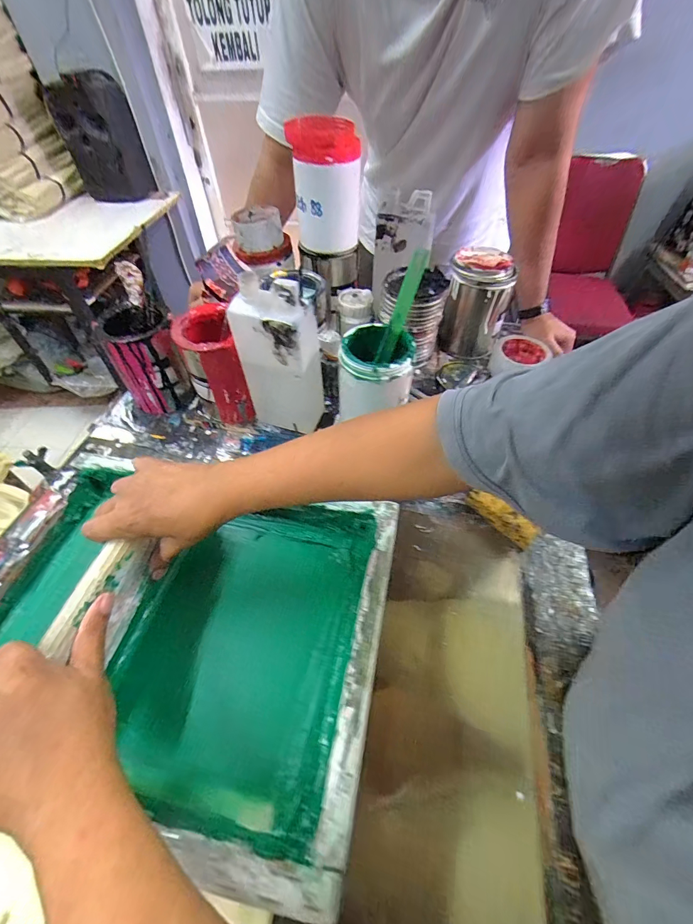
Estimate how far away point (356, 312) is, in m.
0.619
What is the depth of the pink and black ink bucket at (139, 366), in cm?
59.6
